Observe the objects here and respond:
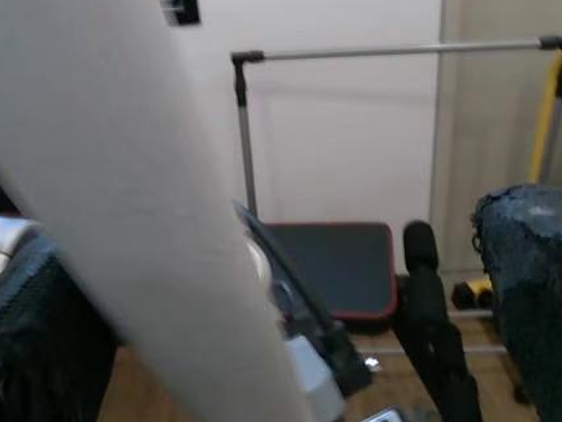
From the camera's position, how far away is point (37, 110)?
6.5cm

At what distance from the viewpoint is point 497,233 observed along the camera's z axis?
0.280 feet

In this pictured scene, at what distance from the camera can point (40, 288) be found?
6.4cm

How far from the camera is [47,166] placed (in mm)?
65

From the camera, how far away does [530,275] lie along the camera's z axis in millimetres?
78

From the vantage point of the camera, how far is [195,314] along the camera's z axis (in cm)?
8.2

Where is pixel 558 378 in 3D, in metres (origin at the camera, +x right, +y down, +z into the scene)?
(0.037, 0.022, 0.075)

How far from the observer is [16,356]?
6.1cm

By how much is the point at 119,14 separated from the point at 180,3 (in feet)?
3.600

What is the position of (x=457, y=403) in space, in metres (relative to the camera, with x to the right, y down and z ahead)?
(0.308, 0.335, 0.970)

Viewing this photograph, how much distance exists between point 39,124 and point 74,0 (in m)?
0.017

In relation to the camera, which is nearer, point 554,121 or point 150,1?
point 150,1

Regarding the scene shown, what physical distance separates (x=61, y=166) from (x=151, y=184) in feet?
0.037

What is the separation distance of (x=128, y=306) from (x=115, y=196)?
15 millimetres

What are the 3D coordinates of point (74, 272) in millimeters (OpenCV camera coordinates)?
(-27, 8, 68)

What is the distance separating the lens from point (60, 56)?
0.062 m

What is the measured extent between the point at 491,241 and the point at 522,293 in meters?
0.011

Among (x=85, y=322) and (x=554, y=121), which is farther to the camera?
(x=554, y=121)

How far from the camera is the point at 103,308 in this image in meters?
0.070

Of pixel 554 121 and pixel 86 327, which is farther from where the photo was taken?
pixel 554 121

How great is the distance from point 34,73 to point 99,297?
30mm
